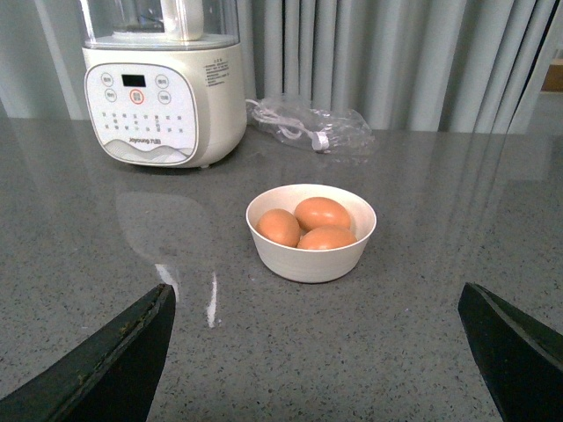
- the spot at column 127, row 51 z distance from camera: 41.9 centimetres
- the spot at column 544, row 249 depth (from camera): 35.9 centimetres
- viewer distance to the spot at column 178, row 284: 31.0 centimetres
